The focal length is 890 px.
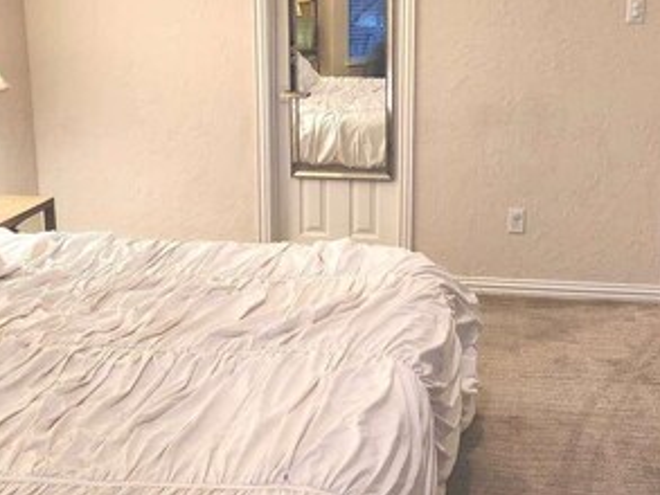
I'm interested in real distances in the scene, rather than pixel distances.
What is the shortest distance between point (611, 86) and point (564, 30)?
0.33 meters

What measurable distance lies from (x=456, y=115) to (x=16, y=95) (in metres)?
2.02

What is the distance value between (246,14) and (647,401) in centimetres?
236

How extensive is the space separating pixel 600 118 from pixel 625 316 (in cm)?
88

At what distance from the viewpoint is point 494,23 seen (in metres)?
3.77

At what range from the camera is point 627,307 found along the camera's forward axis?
394 cm

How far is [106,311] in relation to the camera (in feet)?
7.89

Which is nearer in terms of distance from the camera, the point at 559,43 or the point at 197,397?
the point at 197,397

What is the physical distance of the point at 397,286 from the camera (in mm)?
2504

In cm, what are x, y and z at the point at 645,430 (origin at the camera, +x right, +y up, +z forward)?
(105, -61, 294)

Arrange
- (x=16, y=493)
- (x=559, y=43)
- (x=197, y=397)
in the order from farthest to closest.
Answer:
(x=559, y=43) > (x=197, y=397) > (x=16, y=493)

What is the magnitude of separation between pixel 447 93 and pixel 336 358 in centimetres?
211

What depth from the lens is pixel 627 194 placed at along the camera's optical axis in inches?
153

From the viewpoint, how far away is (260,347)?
217 centimetres

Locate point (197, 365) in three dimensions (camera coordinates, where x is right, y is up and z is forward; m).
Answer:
(-0.30, -0.26, 2.09)

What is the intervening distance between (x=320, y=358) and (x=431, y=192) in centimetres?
210

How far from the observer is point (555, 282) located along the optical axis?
406 cm

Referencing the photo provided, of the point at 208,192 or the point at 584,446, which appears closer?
the point at 584,446

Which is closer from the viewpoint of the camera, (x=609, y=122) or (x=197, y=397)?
(x=197, y=397)

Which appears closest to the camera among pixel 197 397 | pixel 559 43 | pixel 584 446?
pixel 197 397

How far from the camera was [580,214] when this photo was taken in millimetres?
3949

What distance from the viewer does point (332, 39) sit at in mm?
4014

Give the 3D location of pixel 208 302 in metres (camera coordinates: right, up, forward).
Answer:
(-0.32, -0.14, 2.44)
